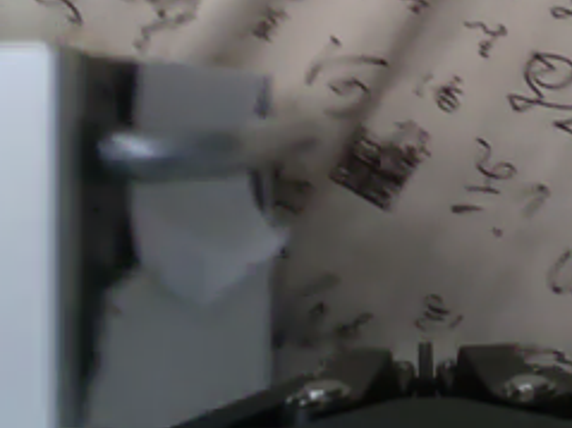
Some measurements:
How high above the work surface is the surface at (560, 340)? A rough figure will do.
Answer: It's 0 centimetres up.
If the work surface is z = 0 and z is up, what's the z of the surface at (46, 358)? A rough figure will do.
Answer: Its height is 26 centimetres.
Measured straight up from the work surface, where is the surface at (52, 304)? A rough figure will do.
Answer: It's 26 centimetres up.
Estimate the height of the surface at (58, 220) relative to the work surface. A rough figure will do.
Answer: Its height is 26 centimetres.
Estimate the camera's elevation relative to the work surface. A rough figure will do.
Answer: The camera is at 49 centimetres.
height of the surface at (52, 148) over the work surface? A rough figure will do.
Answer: Its height is 26 centimetres.
